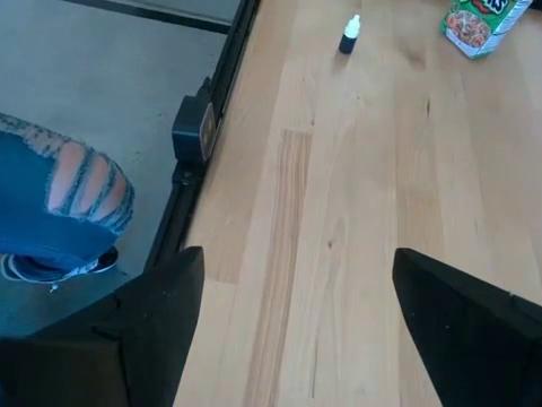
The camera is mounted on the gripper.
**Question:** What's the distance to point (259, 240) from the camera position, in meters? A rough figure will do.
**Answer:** 0.33 m

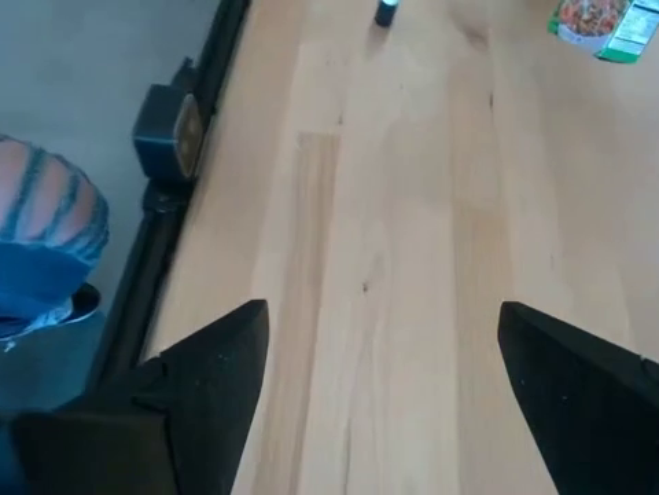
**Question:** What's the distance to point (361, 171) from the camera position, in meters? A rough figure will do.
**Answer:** 0.35 m

